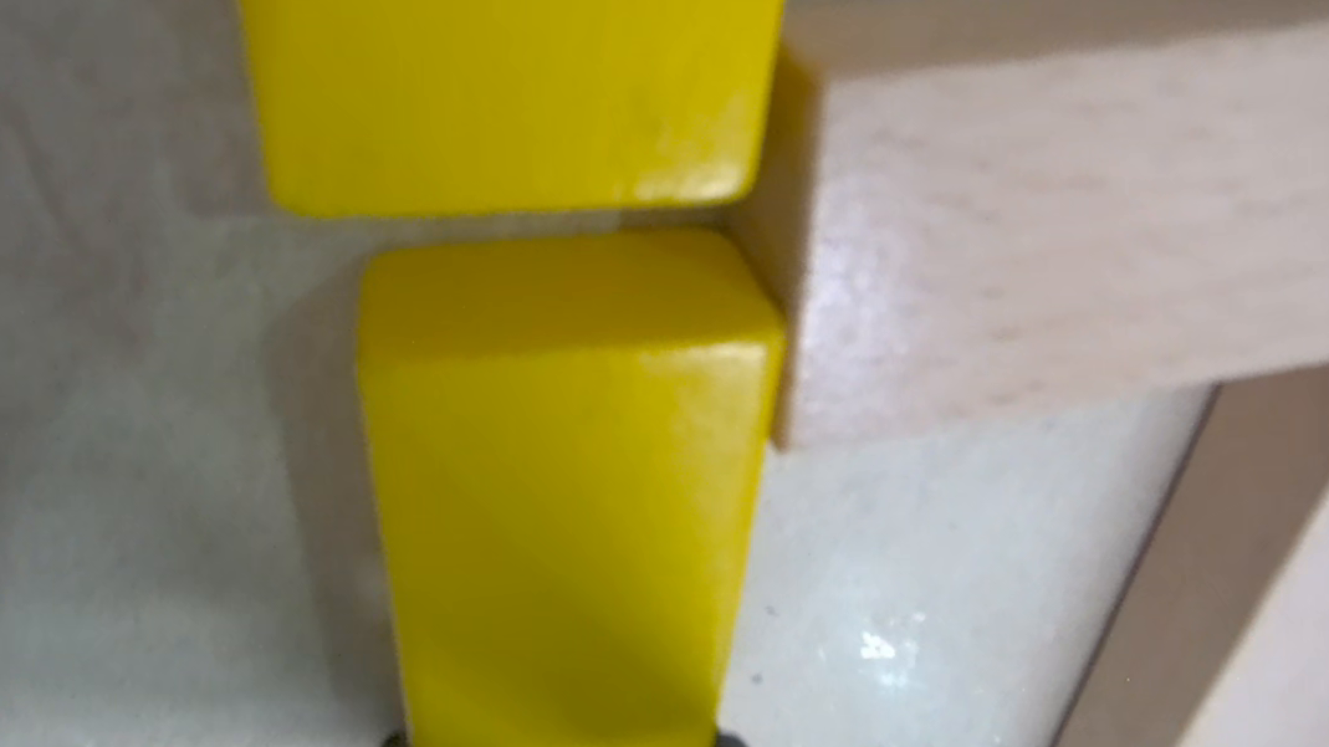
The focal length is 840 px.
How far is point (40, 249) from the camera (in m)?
0.06
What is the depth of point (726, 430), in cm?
6.5
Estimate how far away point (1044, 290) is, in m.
0.06
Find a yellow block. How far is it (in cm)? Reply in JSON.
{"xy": [566, 369], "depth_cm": 6.1}
